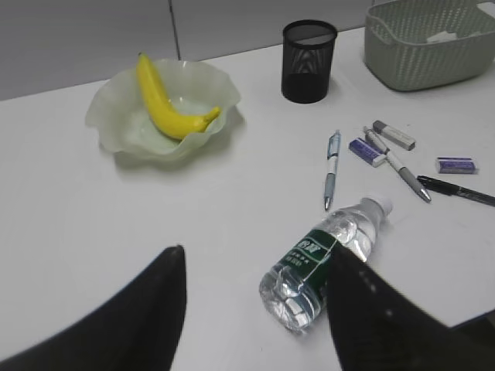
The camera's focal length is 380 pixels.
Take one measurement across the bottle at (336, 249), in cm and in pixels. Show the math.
Physical size ≈ 17.5 cm
Endpoints: (272, 314), (388, 198)
Apparent size = sqrt((388 - 272)^2 + (314 - 198)^2) = 164 px
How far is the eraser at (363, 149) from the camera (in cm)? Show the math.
Physical size ≈ 5.1 cm
Endpoints: (351, 141), (381, 162)
Apparent size = sqrt((381 - 351)^2 + (162 - 141)^2) = 37 px
Depth = focal length * physical size / apparent size = 380 * 5.1 / 37 = 52.4 cm
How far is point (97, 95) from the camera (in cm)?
55.6
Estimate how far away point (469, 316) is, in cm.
36.7
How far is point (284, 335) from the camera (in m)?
0.361
